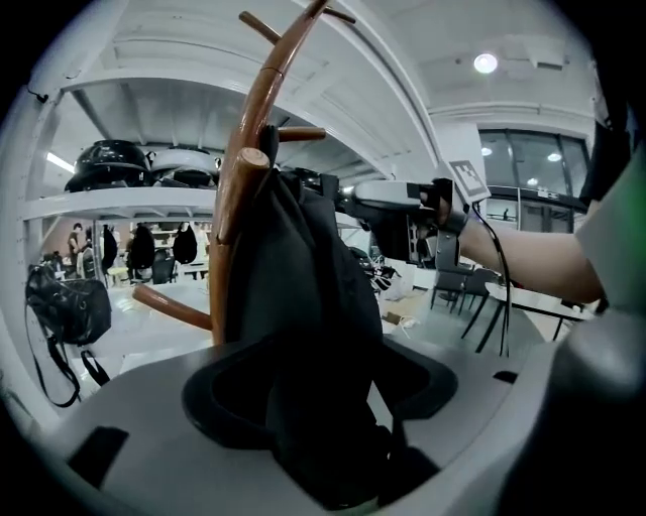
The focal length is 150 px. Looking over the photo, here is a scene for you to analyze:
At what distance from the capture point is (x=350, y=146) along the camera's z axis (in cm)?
73.6

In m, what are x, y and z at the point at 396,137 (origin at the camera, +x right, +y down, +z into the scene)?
(1.081, -1.779, 1.760)

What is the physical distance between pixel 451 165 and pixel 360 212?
140mm

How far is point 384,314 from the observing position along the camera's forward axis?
2467 mm

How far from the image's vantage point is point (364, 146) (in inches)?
86.52

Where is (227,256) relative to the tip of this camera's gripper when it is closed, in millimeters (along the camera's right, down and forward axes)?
(-91, -55, 12)

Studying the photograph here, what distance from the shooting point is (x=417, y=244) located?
7.23 inches

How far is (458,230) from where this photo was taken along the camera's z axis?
0.499 ft

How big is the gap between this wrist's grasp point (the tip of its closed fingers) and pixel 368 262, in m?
1.113

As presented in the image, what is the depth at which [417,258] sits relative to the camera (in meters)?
0.188

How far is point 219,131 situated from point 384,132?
2.151 m

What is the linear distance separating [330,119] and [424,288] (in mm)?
4024

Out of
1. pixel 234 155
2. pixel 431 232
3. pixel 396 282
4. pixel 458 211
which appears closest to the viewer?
pixel 234 155

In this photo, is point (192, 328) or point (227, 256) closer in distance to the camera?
point (227, 256)

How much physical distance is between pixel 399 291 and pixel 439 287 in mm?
1009

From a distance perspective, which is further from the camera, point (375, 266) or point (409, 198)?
point (375, 266)

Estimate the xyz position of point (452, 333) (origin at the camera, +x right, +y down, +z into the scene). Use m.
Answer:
(1.671, 0.958, 1.490)

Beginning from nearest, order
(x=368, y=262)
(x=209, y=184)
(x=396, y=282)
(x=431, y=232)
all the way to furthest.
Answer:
(x=431, y=232)
(x=209, y=184)
(x=368, y=262)
(x=396, y=282)

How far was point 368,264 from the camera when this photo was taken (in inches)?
45.34

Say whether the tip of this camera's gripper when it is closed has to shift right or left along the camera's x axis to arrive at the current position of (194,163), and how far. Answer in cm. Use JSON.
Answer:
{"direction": "left", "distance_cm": 44.2}

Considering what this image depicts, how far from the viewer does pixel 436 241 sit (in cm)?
16.7

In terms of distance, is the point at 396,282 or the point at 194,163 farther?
the point at 396,282

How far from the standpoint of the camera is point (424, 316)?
2.022 metres

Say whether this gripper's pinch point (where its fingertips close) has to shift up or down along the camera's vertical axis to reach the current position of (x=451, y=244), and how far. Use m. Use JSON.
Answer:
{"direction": "up", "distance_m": 0.072}

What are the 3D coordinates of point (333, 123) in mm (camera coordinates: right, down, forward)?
(157, -1873, 1699)

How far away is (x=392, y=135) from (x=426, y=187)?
248.6cm

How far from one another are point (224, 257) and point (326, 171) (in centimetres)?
129.7
